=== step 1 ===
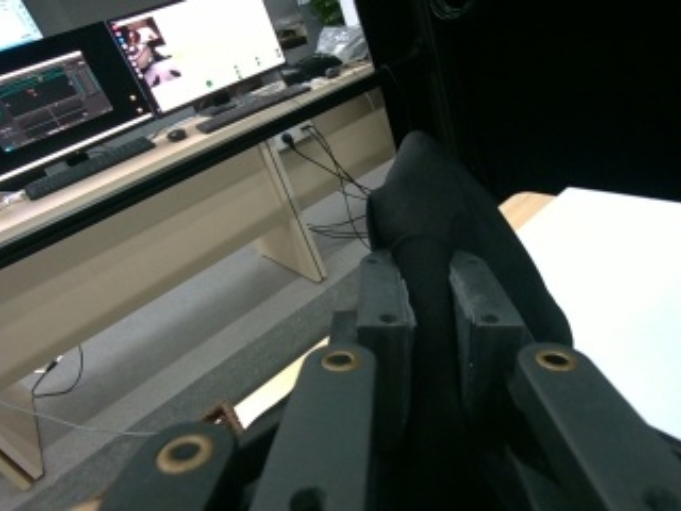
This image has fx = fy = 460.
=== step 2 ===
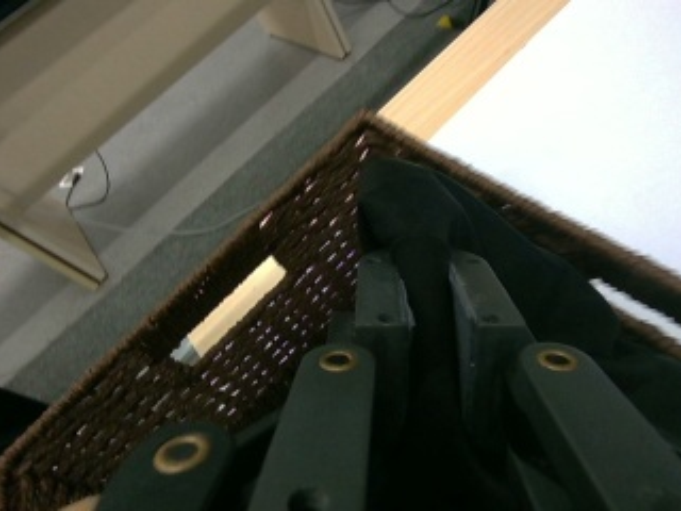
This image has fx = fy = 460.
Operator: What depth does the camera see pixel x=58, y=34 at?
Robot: Approximately 4 ft
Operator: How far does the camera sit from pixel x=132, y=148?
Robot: Approximately 7 ft
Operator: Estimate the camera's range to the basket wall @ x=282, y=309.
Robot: Approximately 1 ft
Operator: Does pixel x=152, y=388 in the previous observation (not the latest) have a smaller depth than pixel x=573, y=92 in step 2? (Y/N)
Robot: N
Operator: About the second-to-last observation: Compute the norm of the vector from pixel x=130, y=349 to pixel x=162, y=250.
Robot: Approximately 2 ft
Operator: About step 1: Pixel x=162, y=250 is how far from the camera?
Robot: Approximately 5 ft
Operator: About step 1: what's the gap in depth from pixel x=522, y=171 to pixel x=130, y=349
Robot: Approximately 2 ft
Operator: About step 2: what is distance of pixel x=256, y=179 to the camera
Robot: Approximately 5 ft
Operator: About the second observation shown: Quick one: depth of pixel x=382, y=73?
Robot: Approximately 5 ft
